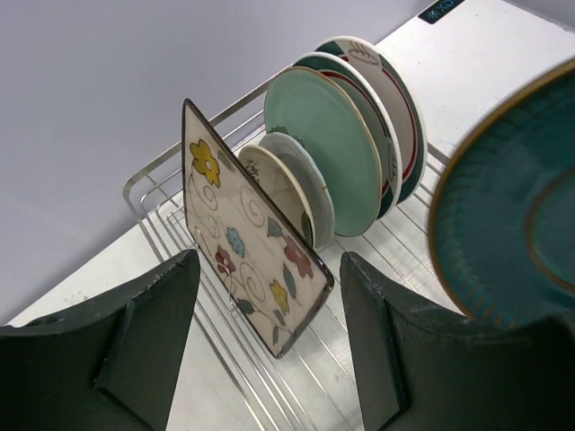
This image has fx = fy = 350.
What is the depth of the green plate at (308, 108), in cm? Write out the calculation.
True size ≈ 18.2 cm
Edges: (280, 73), (377, 215)
Apparent size = √((377 - 280)² + (215 - 73)²) = 172 px
Depth = focal length × true size / apparent size = 350 × 18.2 / 172 = 37.0 cm
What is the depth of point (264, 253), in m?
0.320
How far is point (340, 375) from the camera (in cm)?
40.2
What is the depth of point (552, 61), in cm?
52.1
